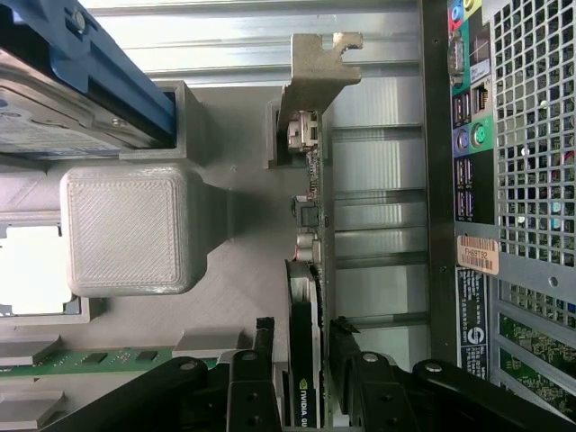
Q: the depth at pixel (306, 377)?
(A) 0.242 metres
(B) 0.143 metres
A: (B) 0.143 metres
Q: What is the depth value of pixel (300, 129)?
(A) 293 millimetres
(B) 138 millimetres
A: (B) 138 millimetres
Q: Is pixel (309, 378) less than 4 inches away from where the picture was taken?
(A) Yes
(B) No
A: (B) No
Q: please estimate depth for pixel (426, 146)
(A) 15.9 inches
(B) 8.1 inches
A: (B) 8.1 inches
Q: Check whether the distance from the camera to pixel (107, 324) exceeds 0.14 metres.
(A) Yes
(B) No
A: (A) Yes
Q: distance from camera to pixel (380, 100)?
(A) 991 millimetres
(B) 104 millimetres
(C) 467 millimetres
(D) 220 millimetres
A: (D) 220 millimetres
